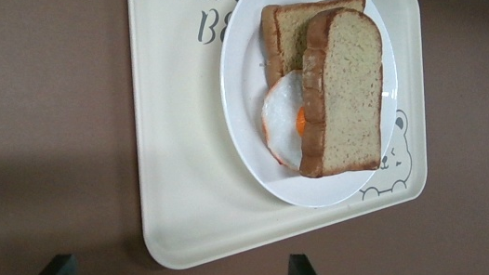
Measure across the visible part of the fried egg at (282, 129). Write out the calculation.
Physical size ≈ 7.5 cm
Edge pixels: (281, 78), (284, 164)
Apparent size = sqrt((284 - 281)^2 + (164 - 78)^2) = 86 px
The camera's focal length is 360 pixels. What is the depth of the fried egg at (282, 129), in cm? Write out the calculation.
Depth = focal length * physical size / apparent size = 360 * 7.5 / 86 = 31.4 cm
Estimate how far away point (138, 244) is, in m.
0.274
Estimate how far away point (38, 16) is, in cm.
23.9
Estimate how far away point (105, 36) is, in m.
0.262
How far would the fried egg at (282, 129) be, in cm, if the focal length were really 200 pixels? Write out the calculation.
Depth = focal length * physical size / apparent size = 200 * 7.5 / 86 = 17.4 cm
